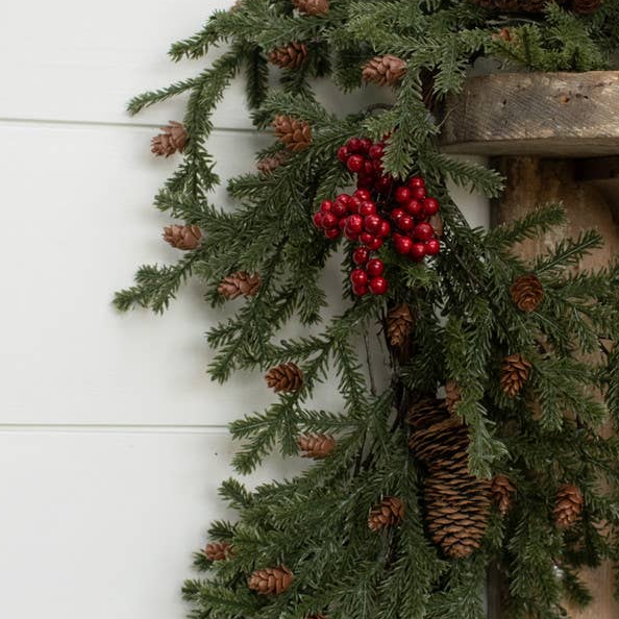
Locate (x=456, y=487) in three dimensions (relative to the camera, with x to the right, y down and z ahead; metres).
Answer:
(0.10, 0.12, 0.85)

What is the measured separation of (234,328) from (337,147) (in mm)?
140

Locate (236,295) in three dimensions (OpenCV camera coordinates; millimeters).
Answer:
(-48, -9, 871)

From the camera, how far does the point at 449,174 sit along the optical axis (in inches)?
32.4

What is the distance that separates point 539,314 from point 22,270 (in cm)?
35

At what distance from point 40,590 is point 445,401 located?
0.30m

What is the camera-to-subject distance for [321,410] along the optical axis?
919mm

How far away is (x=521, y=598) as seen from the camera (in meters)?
0.88

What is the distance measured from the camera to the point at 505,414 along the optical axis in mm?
885

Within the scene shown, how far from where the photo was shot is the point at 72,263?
0.91 metres

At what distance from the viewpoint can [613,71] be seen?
2.54ft

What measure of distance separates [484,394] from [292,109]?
22cm

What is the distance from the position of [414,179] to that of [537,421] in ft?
0.63

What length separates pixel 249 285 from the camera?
0.87 m

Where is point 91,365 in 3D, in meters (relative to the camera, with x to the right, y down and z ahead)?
(-0.15, 0.04, 0.91)

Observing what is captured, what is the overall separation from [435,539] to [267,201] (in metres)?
0.25

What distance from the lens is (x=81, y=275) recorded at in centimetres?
91

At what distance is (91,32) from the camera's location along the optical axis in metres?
0.91
